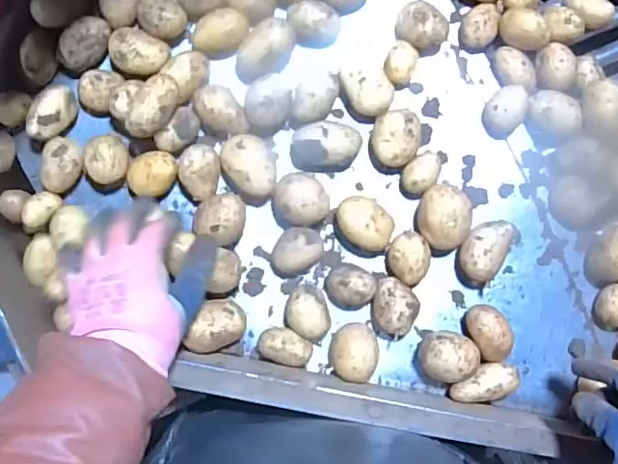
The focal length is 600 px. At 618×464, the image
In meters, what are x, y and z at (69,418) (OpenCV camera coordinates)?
(-0.157, 0.116, 0.350)

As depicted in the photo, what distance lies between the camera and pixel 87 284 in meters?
0.45

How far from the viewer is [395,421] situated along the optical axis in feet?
1.60

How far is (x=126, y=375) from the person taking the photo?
15.08 inches

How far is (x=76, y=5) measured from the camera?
52.2 cm

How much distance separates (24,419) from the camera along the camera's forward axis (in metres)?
0.35

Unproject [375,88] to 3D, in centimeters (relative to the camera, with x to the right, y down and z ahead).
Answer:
(5.8, -12.9, 51.3)

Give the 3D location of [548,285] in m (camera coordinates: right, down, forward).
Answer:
(0.237, 0.045, 0.554)

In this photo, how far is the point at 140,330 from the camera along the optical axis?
426mm

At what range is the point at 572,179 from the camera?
53.8cm

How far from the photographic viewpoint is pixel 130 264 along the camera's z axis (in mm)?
448

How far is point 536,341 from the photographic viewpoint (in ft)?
1.82
